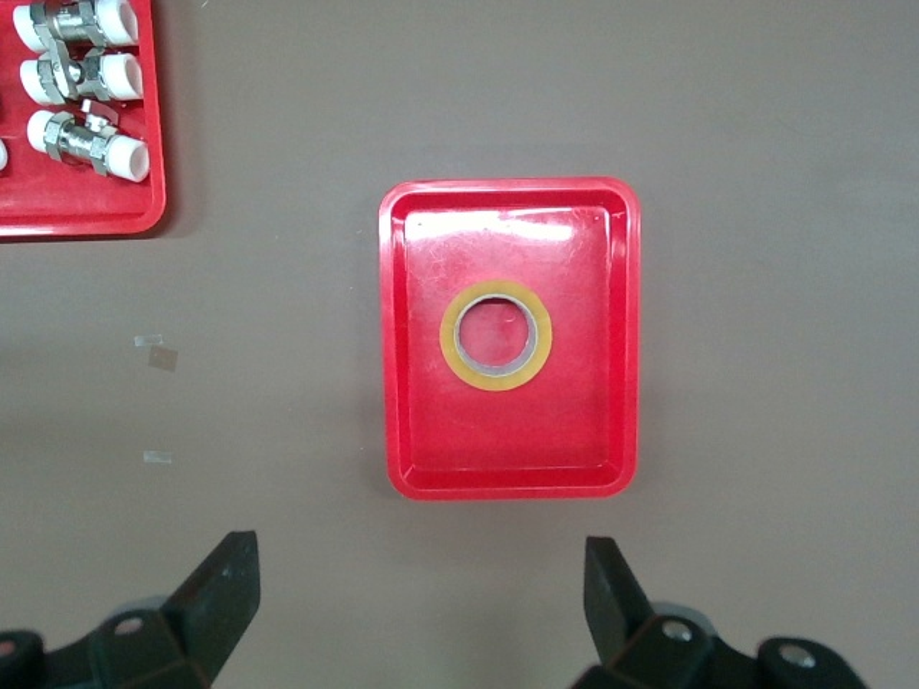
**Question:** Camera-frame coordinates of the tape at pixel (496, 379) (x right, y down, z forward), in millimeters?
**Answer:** (34, 34, 580)

